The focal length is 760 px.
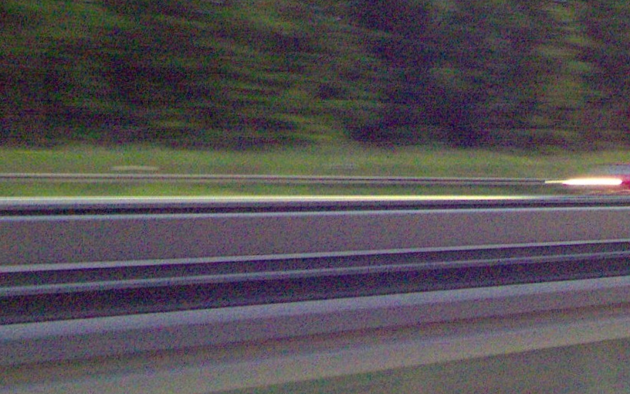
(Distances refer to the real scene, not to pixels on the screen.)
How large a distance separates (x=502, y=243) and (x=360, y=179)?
28435mm

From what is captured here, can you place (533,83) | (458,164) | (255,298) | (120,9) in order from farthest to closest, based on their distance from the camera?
(533,83)
(120,9)
(458,164)
(255,298)

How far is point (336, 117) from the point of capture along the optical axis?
4102 cm

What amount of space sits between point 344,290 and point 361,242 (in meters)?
1.68

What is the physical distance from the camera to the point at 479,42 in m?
47.7

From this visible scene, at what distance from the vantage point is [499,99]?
144 ft

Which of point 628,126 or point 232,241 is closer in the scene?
point 232,241

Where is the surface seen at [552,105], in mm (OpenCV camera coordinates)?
(13732, -5071, 42347)

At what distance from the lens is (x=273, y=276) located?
17.1ft

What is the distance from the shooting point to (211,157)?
109 ft

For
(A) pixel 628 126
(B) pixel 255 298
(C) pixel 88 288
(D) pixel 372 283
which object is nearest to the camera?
(C) pixel 88 288

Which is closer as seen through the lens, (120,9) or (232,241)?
(232,241)

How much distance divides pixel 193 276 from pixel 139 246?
1.84 m

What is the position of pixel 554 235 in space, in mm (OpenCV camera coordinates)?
(1383, 215, 4244)

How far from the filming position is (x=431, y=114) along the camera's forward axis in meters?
45.3

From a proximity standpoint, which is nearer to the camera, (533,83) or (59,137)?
(59,137)

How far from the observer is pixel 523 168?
1458 inches

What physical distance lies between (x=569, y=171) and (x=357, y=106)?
1207cm

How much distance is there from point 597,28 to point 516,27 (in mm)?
7549

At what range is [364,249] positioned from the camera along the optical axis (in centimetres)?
384

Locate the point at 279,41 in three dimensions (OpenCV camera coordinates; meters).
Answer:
(-2.11, -9.27, 47.68)

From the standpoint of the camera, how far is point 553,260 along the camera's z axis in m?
6.12

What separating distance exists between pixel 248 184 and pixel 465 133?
808 inches
